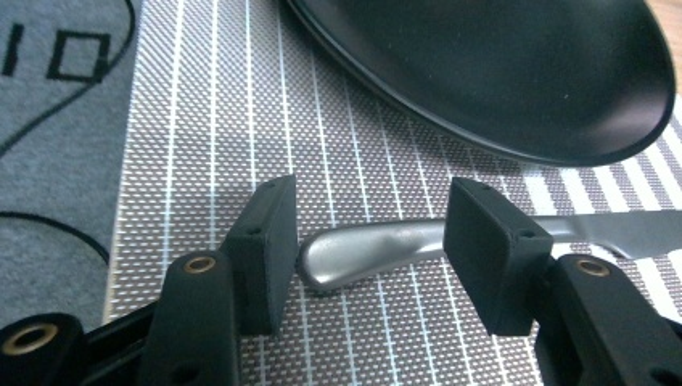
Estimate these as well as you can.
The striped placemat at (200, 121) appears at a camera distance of 12.1 centimeters.
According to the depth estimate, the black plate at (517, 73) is 17.0 centimeters from the camera.
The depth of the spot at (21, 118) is 71.3 centimeters.
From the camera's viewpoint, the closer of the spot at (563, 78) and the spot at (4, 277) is the spot at (563, 78).
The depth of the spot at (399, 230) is 12.0 centimeters.
